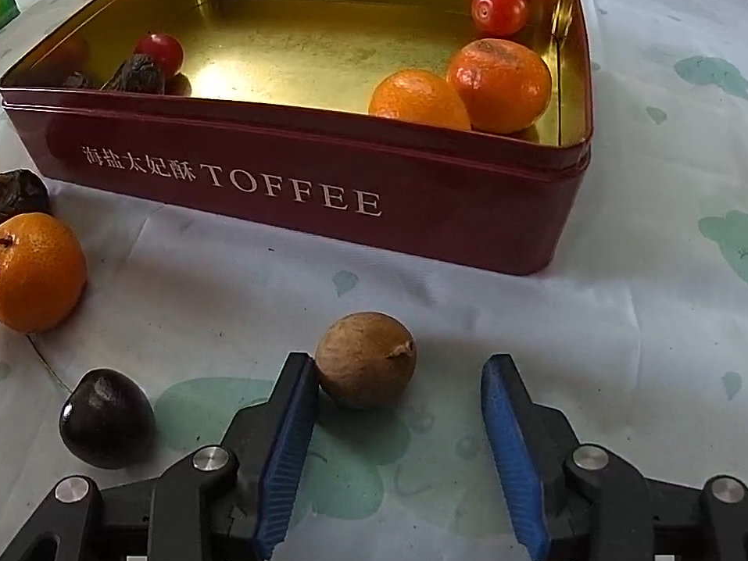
Prompt: A tool is carried from the small red tomato near (499, 8) straight over to the brown oval fruit near (363, 357). Does it head left or right in the picture?
Response: Left.

Prompt: In a mirror-image copy of this picture, where would the small red tomato near (499, 8) be relative to the tangerine near (34, 269): right or left?
Response: Left.

Prompt: Which of the tangerine near (34, 269) or the brown oval fruit near (363, 357) could be slid left, as the camera sees it, without getting any closer to the other?
Response: The tangerine.

Prompt: If rows were numbered upward starting from the bottom edge, which of the tangerine near (34, 269) or the brown oval fruit near (363, 357) would be in a higher-numbered row?
Response: The tangerine.

